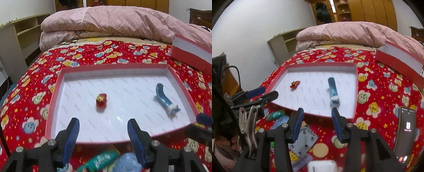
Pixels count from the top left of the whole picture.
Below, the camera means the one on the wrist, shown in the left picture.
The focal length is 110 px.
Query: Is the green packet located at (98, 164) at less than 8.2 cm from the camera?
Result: no
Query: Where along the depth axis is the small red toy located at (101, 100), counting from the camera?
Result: around 21 cm
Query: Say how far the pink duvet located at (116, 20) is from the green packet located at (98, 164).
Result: around 74 cm
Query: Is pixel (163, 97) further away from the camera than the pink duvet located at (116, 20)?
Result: no
